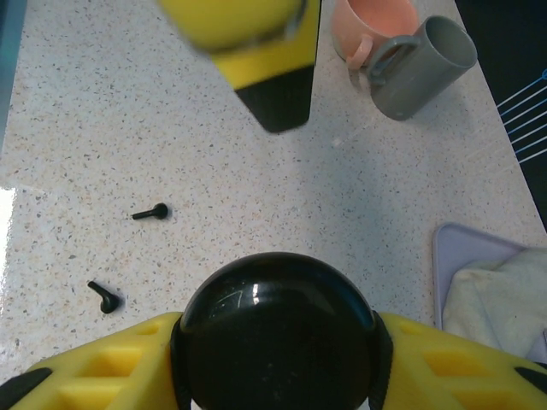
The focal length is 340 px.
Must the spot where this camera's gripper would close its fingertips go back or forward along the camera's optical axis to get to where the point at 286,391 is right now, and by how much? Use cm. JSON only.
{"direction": "back", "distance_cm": 2.0}

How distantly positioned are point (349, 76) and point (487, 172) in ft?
0.861

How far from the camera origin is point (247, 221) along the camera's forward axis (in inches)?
13.99

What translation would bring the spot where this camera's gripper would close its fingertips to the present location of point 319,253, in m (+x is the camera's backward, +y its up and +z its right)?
(-0.277, -0.015, 0.048)

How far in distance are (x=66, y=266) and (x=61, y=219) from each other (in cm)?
4.4

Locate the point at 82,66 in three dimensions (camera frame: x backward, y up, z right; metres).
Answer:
(-0.356, 0.153, -0.207)

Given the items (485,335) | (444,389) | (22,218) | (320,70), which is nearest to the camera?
(444,389)

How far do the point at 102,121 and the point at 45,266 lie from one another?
0.500ft

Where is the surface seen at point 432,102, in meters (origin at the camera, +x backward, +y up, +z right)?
(-0.531, 0.169, 0.253)

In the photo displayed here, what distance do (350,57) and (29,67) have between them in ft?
1.239

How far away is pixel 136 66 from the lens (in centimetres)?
37.8

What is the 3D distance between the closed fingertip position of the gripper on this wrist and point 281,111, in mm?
69

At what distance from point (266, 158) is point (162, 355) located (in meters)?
0.336

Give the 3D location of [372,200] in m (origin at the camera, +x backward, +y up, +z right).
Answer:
(-0.421, 0.010, 0.123)

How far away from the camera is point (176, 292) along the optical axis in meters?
0.307

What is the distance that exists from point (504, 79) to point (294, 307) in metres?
0.692

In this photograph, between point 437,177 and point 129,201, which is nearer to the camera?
point 129,201

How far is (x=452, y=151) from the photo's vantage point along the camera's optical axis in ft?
1.656

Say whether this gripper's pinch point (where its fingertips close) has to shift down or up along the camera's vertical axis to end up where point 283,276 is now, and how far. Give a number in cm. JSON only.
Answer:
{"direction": "up", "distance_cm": 2.0}

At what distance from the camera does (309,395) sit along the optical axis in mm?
73

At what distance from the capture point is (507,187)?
51.9cm

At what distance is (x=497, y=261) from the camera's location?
44.0 centimetres

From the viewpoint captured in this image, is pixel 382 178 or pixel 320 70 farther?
pixel 320 70

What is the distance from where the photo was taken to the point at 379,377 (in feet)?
0.248

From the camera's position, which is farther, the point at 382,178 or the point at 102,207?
the point at 382,178

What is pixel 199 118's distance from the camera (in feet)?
1.249

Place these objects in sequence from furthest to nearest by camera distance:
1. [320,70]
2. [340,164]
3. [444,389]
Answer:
[320,70], [340,164], [444,389]
